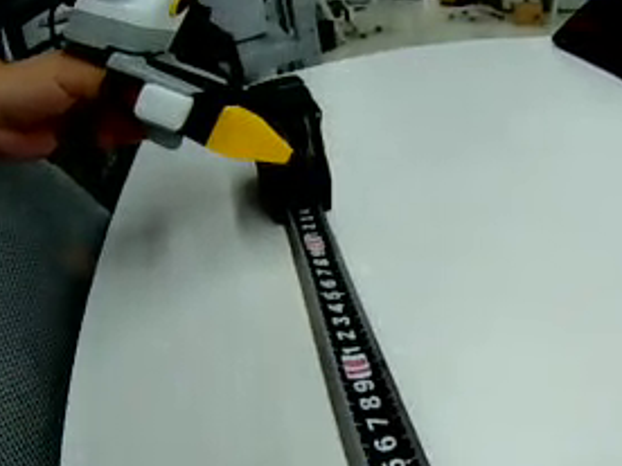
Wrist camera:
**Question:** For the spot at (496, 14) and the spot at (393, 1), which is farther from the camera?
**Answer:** the spot at (393, 1)

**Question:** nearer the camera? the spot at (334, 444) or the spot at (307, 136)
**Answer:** the spot at (334, 444)

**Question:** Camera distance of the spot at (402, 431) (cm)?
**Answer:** roughly 15.6 centimeters

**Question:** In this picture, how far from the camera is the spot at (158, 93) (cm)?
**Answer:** roughly 25.7 centimeters

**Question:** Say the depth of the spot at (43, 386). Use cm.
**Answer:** roughly 26.9 centimeters

